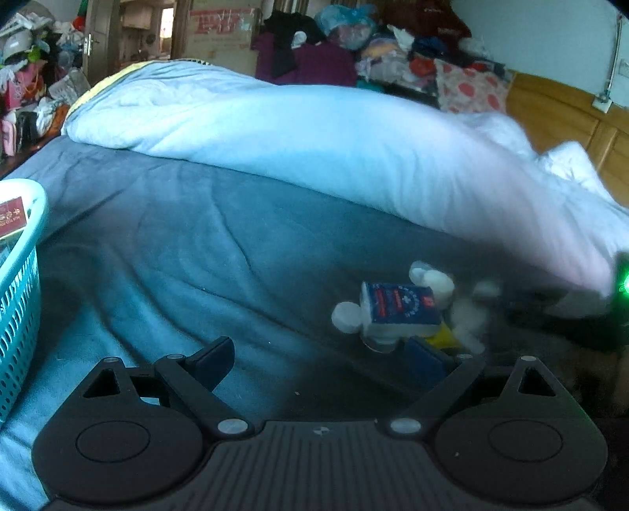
Operator: Roughly how far is the spot at x=211, y=292 from the spot at x=81, y=354 in the actual scene in cm?
Robot: 13.3 centimetres
Operator: Is the spot at x=342, y=73 farther from the camera than the spot at x=179, y=224? Write 1 for yes and 0 for no.
Robot: 1
Operator: Which one is deeper in the image, the spot at x=211, y=292 or the spot at x=383, y=54?
Robot: the spot at x=383, y=54
Operator: Does the gap between the lens and the spot at x=394, y=94 exceed 200 centimetres? Write 1 for yes and 0 for no.
Robot: 0
Operator: What distance separates the spot at x=394, y=94 from the spot at x=383, y=54 in cm?
Robot: 25.0 centimetres
